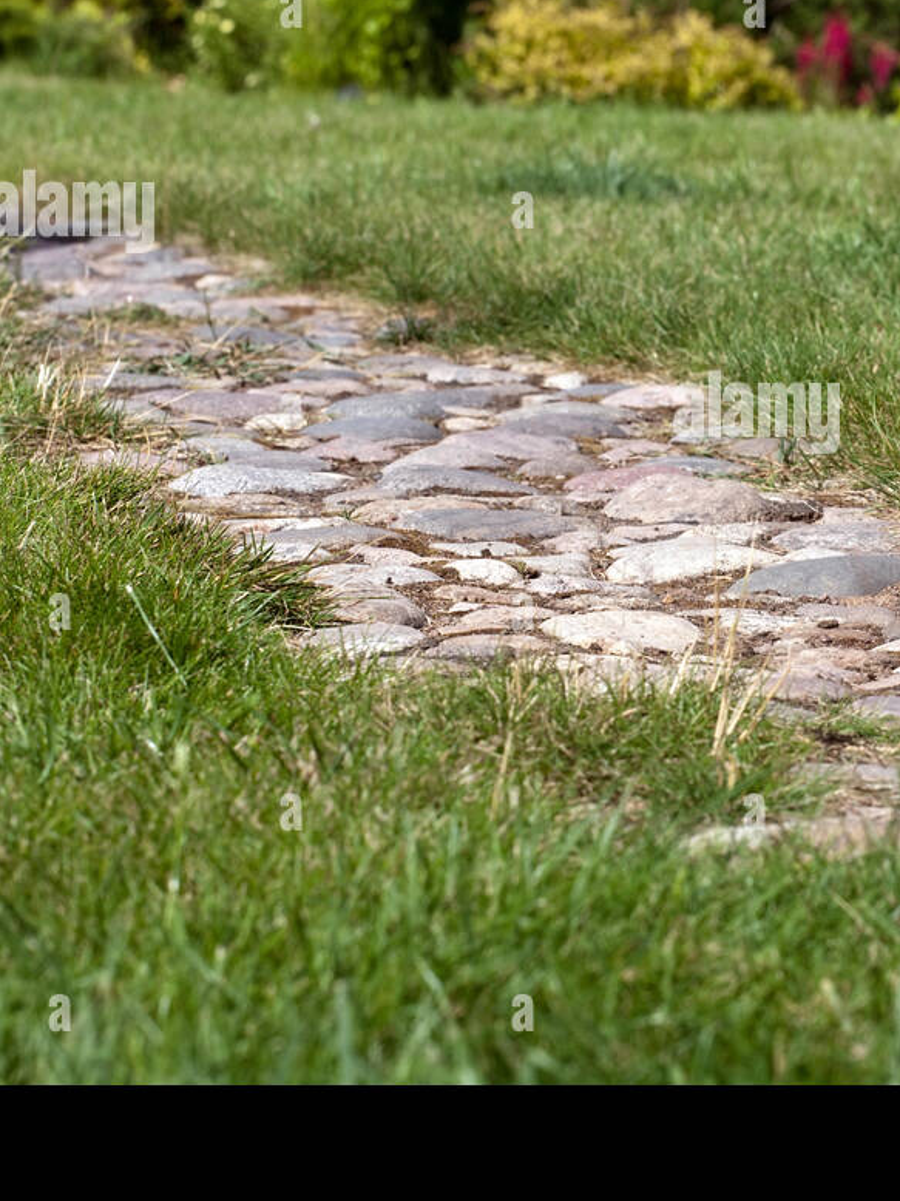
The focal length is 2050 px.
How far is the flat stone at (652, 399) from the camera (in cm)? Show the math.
Edges: (602, 398), (703, 398)
Real size: about 23.3 cm
Size in the image = 703 - 602 = 101 px
Depth = focal length * real size / size in the image = 2050 * 23.3 / 101 = 472.9 cm
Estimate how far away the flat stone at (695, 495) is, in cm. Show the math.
Edges: (604, 505), (768, 505)
Real size: about 30.7 cm
Size in the image = 768 - 604 = 164 px
Depth = focal length * real size / size in the image = 2050 * 30.7 / 164 = 383.8 cm
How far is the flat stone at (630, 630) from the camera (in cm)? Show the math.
Edges: (542, 630), (700, 632)
Real size: about 23.3 cm
Size in the image = sqrt((700 - 542)^2 + (632 - 630)^2) = 158 px
Depth = focal length * real size / size in the image = 2050 * 23.3 / 158 = 302.3 cm
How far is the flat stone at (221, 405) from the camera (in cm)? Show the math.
Edges: (156, 405), (290, 405)
Real size: about 29.3 cm
Size in the image = 290 - 156 = 134 px
Depth = focal length * real size / size in the image = 2050 * 29.3 / 134 = 448.2 cm
